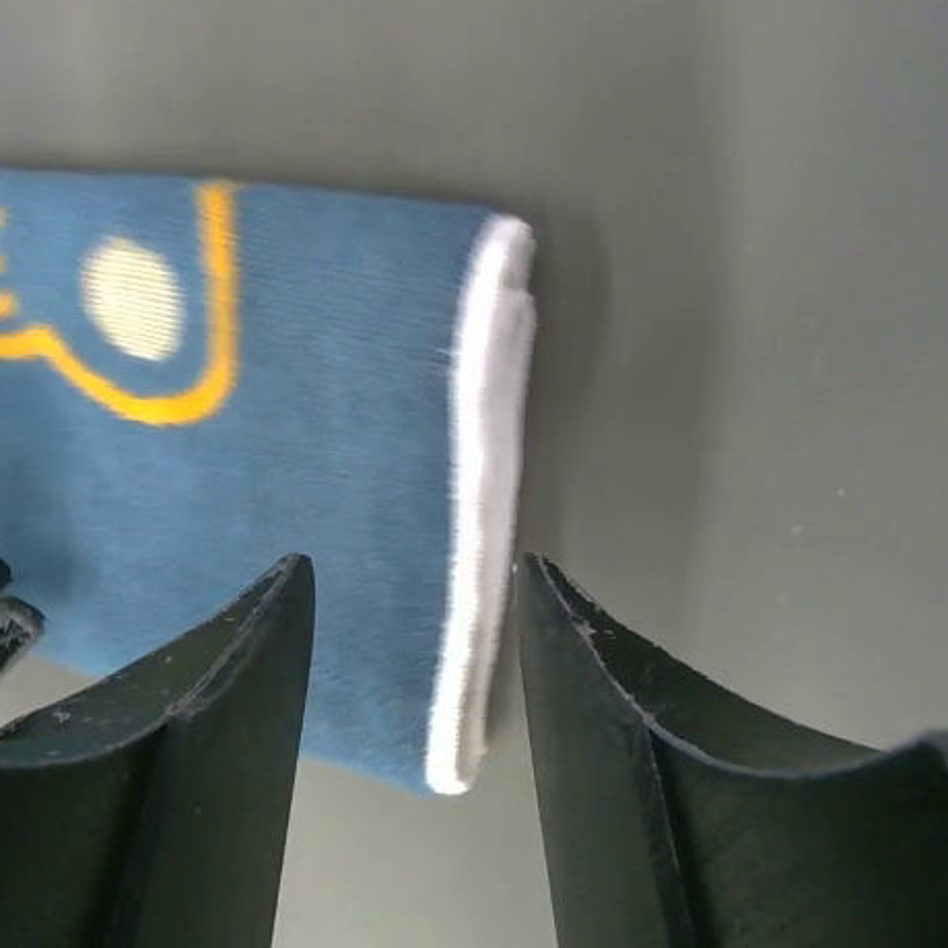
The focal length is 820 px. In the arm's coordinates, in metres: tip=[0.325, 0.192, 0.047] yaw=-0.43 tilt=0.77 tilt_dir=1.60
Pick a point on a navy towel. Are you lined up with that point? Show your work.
Navy towel: at (153, 386)
Where the gripper would land if lowered straight down: (453, 541)
Offset right in the image ~ -0.072 m
Offset up in the image ~ 0.028 m
Image right, in the arm's axes = (cos(yaw), sin(yaw)) = (cos(-0.43), sin(-0.43)) = (0.909, -0.417)
Image up, in the arm's axes = (-sin(yaw), cos(yaw)) = (0.417, 0.909)
Move = offset right * image right + offset up * image up = -0.072 * (0.909, -0.417) + 0.028 * (0.417, 0.909) = (-0.054, 0.055) m
New position = tip + move = (0.325, 0.192) + (-0.054, 0.055) = (0.271, 0.247) m
Length of the move = sqrt((-0.054)**2 + 0.055**2) = 0.077 m
Lined up (within 0.02 m)? 0.077 >= 0.02, so no
